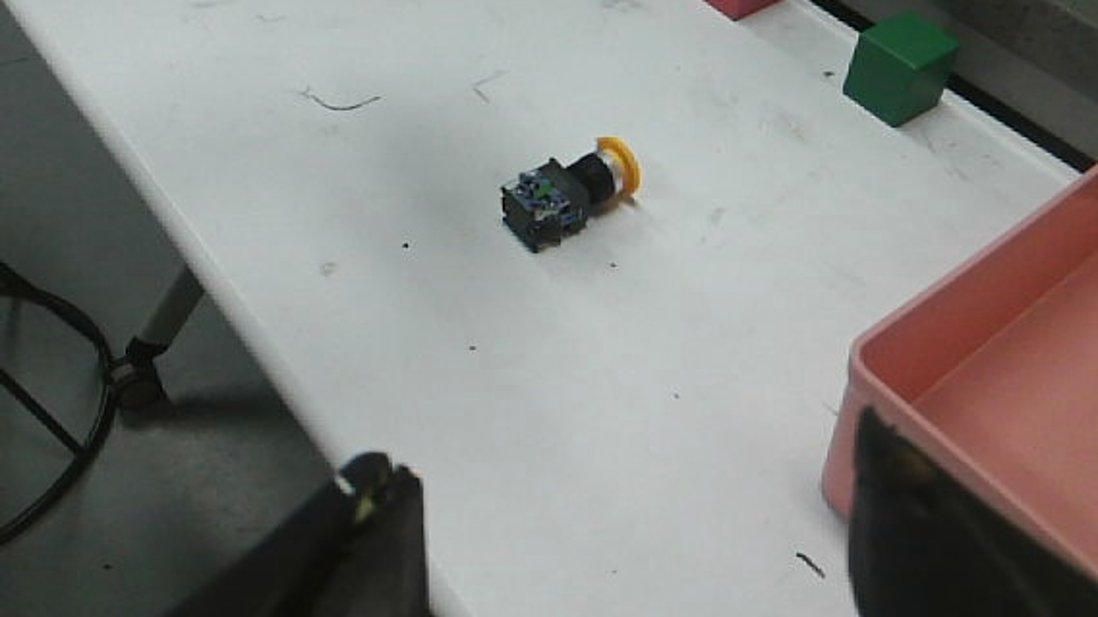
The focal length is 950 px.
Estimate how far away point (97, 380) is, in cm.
130.1
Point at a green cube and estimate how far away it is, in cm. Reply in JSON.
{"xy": [903, 55], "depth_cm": 61.2}
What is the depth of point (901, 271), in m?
0.55
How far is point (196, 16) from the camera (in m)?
0.65
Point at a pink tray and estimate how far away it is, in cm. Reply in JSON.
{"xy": [1064, 372], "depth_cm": 50.3}
